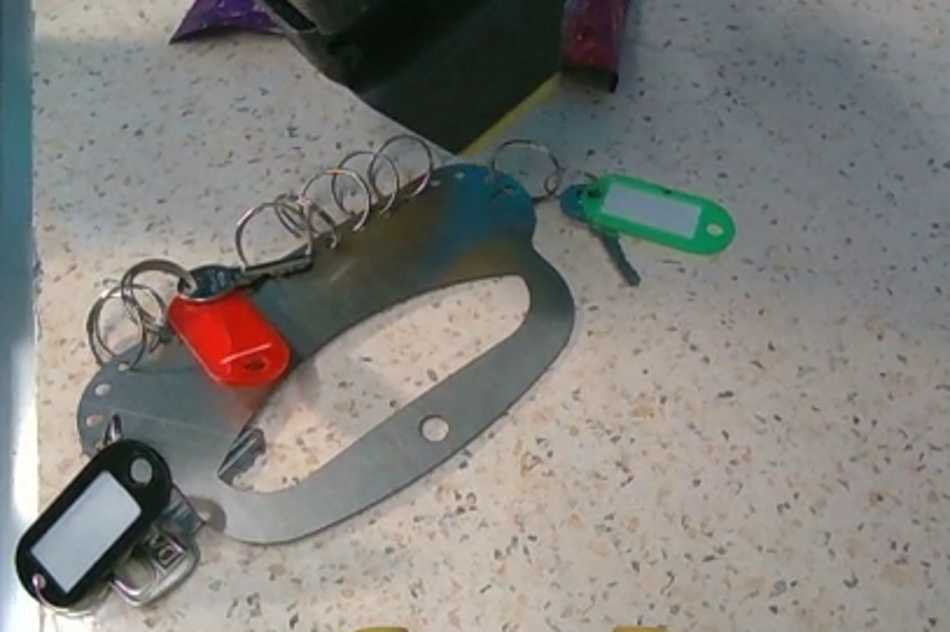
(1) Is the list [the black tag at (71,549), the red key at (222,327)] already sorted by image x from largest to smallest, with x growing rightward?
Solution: no
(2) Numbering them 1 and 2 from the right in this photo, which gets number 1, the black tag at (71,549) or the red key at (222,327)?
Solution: the red key
